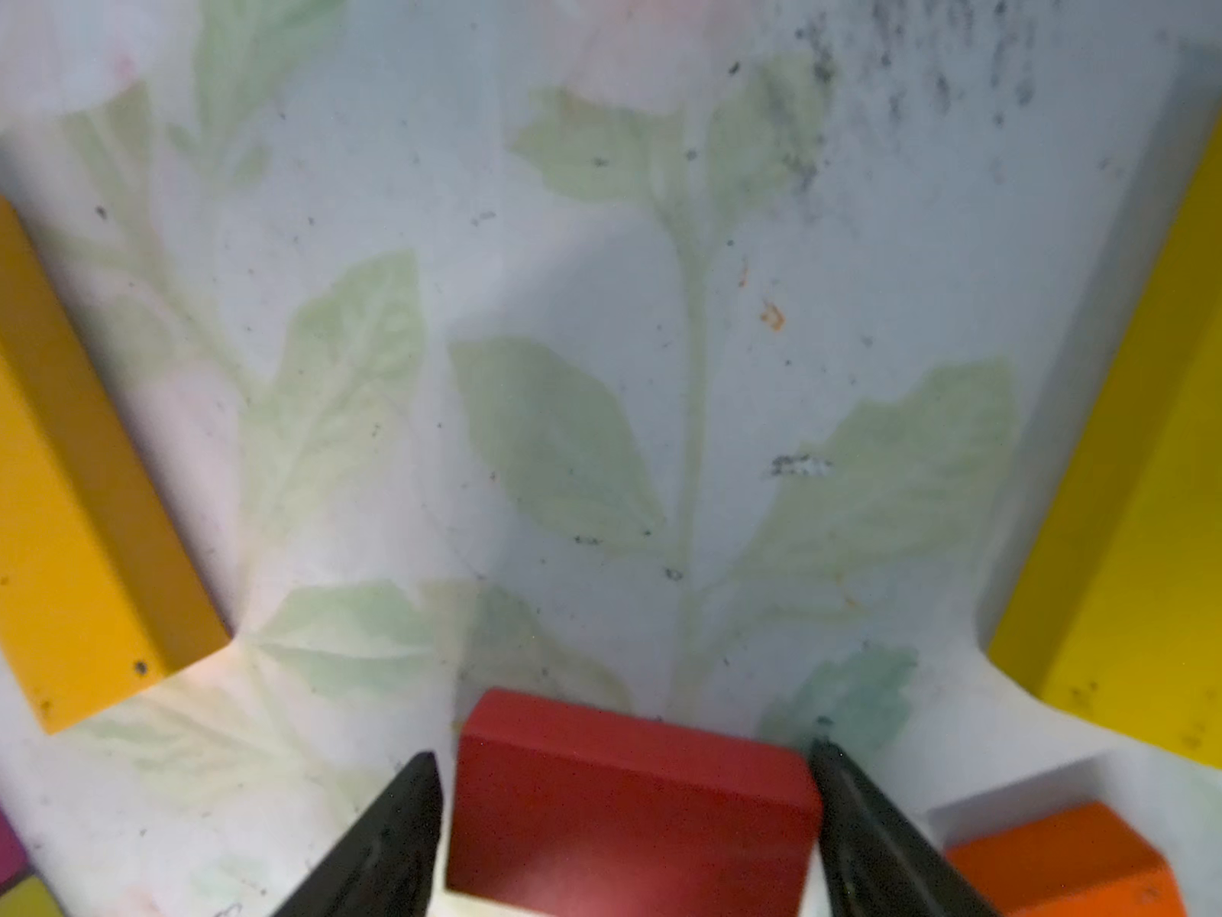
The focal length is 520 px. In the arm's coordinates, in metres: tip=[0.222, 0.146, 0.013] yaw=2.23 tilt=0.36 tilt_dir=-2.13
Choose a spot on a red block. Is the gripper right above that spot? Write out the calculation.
Red block: pixel (633, 801)
Spot straight below the gripper: (630, 764)
Error right in the picture ≈ 0.001 m
Error up in the picture ≈ 0.003 m
Picture right, in the arm's axes = (cos(yaw), sin(yaw)) = (cos(2.23), sin(2.23)) = (-0.612, 0.790)
Picture up, in the arm's axes = (-sin(yaw), cos(yaw)) = (-0.790, -0.612)
Move = error right * picture right + error up * picture up = 0.001 * (-0.612, 0.790) + 0.003 * (-0.790, -0.612) = (-0.003, -0.001) m
Goal = tip + move = (0.222, 0.146) + (-0.003, -0.001) = (0.219, 0.145) m
Length of the move = sqrt((-0.003)^2 + (-0.001)^2) = 0.003 m
Lined up (within 0.02 m)? 0.003 < 0.02, so yes
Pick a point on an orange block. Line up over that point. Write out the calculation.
Orange block: pixel (1062, 863)
Spot straight below the gripper: (630, 764)
Error right in the picture ≈ 0.070 m
Error up in the picture ≈ -0.008 m
Picture right, in the arm's axes = (cos(yaw), sin(yaw)) = (cos(2.23), sin(2.23)) = (-0.612, 0.790)
Picture up, in the arm's axes = (-sin(yaw), cos(yaw)) = (-0.790, -0.612)
Move = error right * picture right + error up * picture up = 0.070 * (-0.612, 0.790) + (-0.008) * (-0.790, -0.612) = (-0.037, 0.060) m
Goal = tip + move = (0.222, 0.146) + (-0.037, 0.060) = (0.185, 0.206) m
Length of the move = sqrt((-0.037)^2 + 0.060^2) = 0.070 m
Lined up before the move (within 0.02 m)? 0.070 >= 0.02, so no
